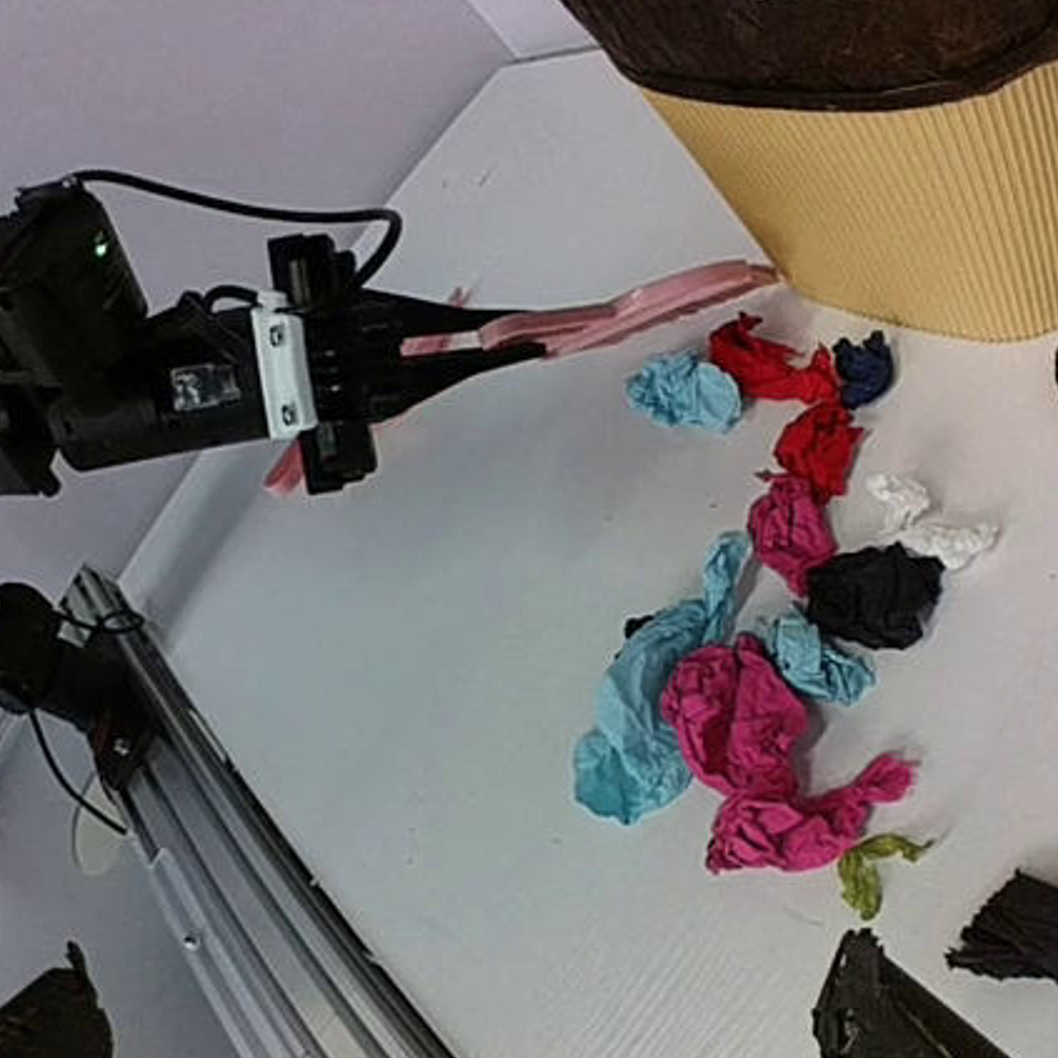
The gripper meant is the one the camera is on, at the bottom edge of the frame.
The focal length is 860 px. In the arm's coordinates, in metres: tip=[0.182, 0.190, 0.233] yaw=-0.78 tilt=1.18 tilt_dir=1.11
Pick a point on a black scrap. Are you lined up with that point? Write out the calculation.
Black scrap: pixel (1036, 931)
Going straight down, the gripper lands at: (878, 1043)
Error right in the picture ≈ 0.063 m
Error up in the picture ≈ 0.023 m
Picture right, in the arm's axes = (cos(yaw), sin(yaw)) = (cos(-0.78), sin(-0.78)) = (0.711, -0.703)
Picture up, in the arm's axes = (-sin(yaw), cos(yaw)) = (0.703, 0.711)
Move = error right × picture right + error up × picture up = 0.063 × (0.711, -0.703) + 0.023 × (0.703, 0.711) = (0.061, -0.028) m
Goal = tip + move = (0.182, 0.190) + (0.061, -0.028) = (0.243, 0.162) m
Length of the move = √(0.061² + (-0.028)²) = 0.067 m
Lined up (within 0.02 m)? 0.067 ≥ 0.02, so no
